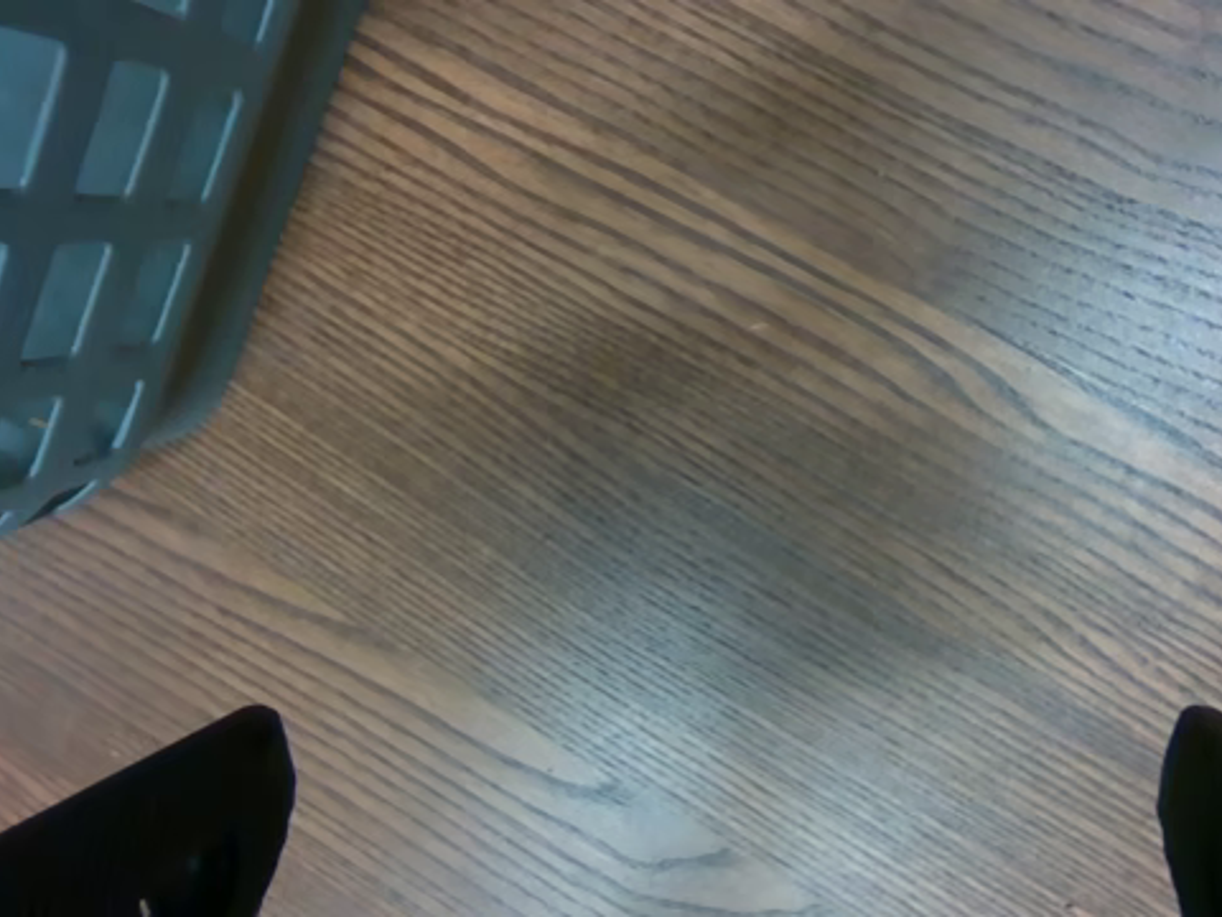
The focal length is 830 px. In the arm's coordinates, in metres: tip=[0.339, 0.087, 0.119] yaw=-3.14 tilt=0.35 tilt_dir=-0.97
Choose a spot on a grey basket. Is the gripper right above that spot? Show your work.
Grey basket: at (44, 263)
Where the gripper would land: (808, 508)
Offset right in the image: about -0.141 m
Offset up in the image: about 0.059 m
Image right, in the arm's axes = (cos(yaw), sin(yaw)) = (cos(-3.14), sin(-3.14)) = (-1.000, -0.002)
Image up, in the arm's axes = (-sin(yaw), cos(yaw)) = (0.002, -1.000)
Move = offset right * image right + offset up * image up = -0.141 * (-1.000, -0.002) + 0.059 * (0.002, -1.000) = (0.141, -0.059) m
Target = tip + move = (0.339, 0.087) + (0.141, -0.059) = (0.480, 0.028) m
Distance to move = sqrt(0.141^2 + (-0.059)^2) = 0.153 m
Lined up (within 0.02 m)? 0.153 >= 0.02, so no
